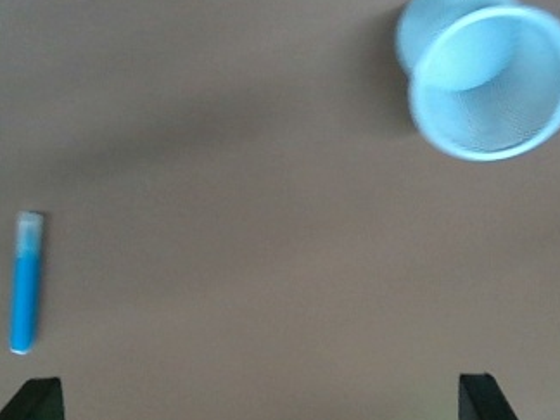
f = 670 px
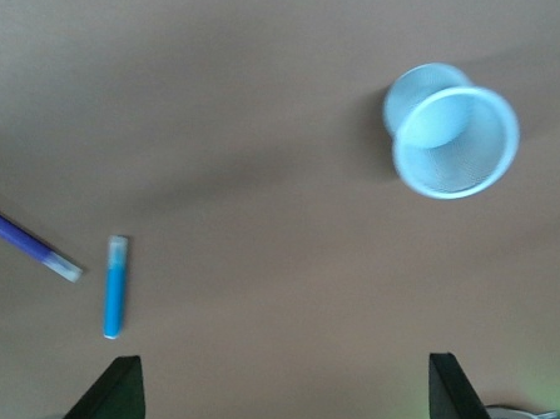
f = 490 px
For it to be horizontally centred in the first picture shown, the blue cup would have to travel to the left.
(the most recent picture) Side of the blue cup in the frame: right.
